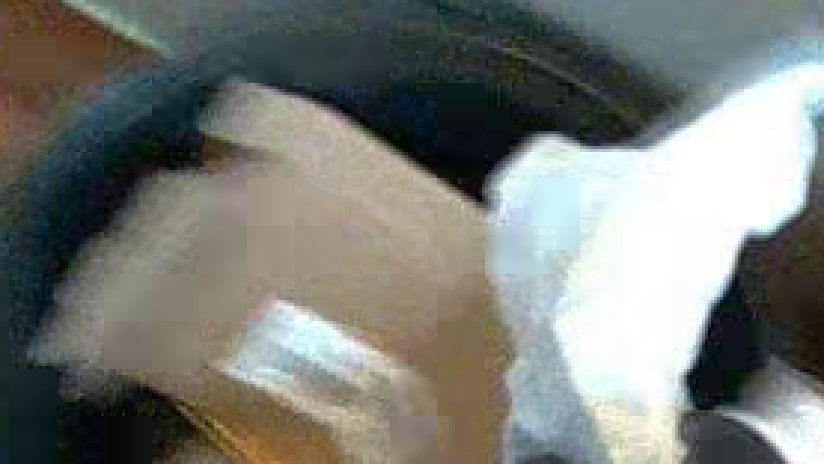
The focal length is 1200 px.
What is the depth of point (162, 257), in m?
0.478
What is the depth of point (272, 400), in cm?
48.9
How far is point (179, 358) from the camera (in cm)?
48.5
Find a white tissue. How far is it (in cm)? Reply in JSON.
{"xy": [617, 245], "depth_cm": 9.5}
